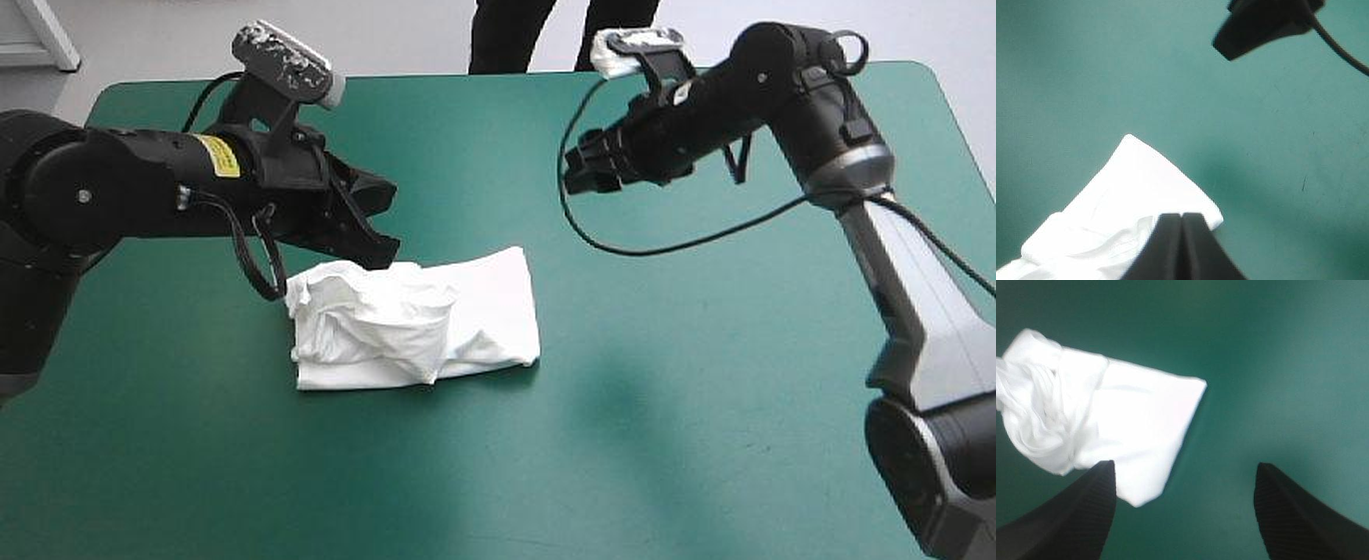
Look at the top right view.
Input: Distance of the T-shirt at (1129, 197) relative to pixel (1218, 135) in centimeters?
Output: roughly 14.1 cm
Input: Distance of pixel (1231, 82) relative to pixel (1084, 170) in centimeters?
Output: roughly 23.2 cm
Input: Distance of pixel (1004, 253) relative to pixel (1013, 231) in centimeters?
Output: roughly 2.4 cm
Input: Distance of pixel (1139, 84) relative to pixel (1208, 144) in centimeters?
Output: roughly 12.9 cm
